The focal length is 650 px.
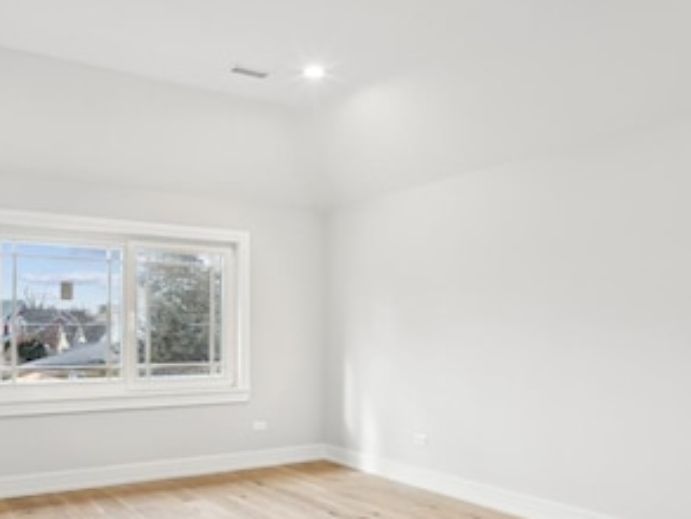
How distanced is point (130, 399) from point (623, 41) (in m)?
4.21

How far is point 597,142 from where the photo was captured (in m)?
4.43

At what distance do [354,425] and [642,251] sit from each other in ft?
9.65

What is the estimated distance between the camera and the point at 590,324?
4334 mm

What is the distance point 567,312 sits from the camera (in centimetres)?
447

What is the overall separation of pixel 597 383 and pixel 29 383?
163 inches

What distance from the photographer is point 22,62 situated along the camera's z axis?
415cm

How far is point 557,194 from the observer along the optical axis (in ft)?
15.2

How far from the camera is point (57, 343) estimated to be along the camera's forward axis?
5.05 m

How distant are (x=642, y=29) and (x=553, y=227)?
1.34 meters

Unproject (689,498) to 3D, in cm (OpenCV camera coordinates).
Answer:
(192, 137, 372)

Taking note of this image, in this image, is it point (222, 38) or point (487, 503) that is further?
point (487, 503)

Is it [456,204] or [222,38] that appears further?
[456,204]

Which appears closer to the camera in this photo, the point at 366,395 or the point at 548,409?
the point at 548,409

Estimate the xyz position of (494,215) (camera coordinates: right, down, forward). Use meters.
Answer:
(1.06, -0.29, 5.01)

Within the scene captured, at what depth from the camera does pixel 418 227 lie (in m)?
5.59

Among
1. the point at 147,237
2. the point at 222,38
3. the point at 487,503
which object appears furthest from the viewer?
the point at 147,237

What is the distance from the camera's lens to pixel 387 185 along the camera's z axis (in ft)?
18.9

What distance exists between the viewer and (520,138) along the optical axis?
468cm

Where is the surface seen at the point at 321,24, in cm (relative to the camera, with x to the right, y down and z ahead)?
(-16, -129, 385)

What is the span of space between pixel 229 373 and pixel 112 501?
1725 mm

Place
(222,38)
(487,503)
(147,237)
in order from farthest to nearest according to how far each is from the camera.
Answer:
(147,237) > (487,503) > (222,38)

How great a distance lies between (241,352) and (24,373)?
74.7 inches
